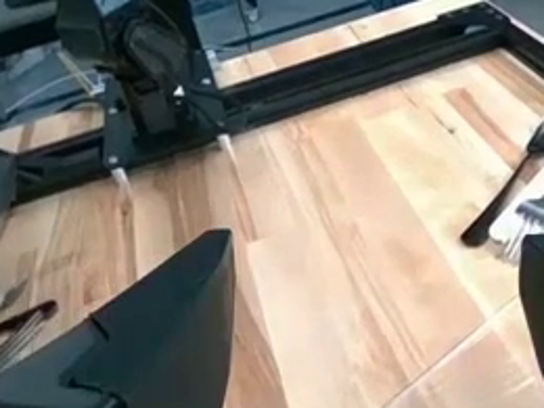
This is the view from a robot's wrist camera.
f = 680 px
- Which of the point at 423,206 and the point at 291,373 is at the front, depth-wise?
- the point at 291,373
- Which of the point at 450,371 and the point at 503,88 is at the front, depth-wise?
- the point at 450,371
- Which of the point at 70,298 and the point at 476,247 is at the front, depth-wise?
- the point at 476,247
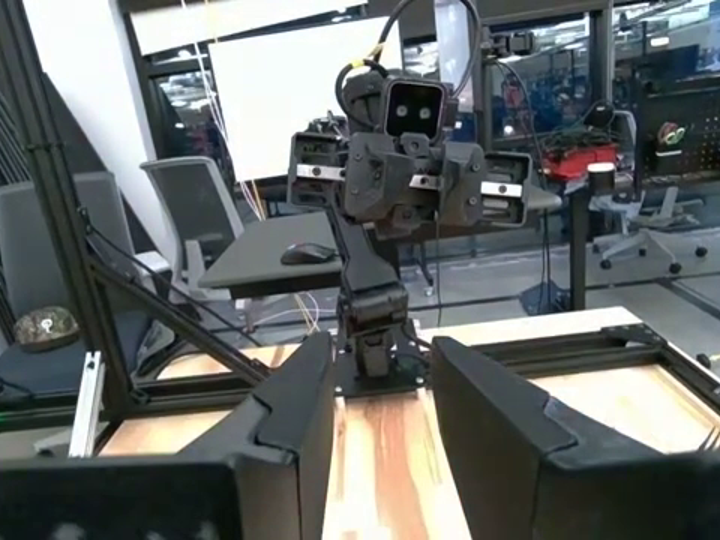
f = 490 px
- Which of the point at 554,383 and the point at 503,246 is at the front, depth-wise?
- the point at 554,383
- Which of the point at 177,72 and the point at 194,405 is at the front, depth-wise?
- the point at 194,405
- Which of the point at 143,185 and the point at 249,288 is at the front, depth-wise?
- the point at 249,288
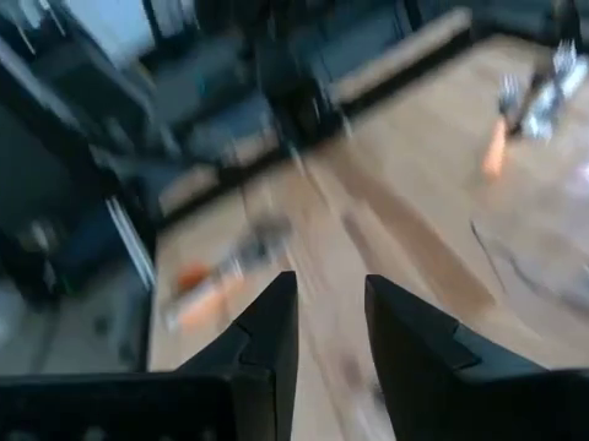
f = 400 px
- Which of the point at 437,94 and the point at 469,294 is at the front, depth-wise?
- the point at 469,294
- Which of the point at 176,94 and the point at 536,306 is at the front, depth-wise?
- the point at 536,306
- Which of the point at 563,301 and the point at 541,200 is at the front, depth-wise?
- the point at 563,301
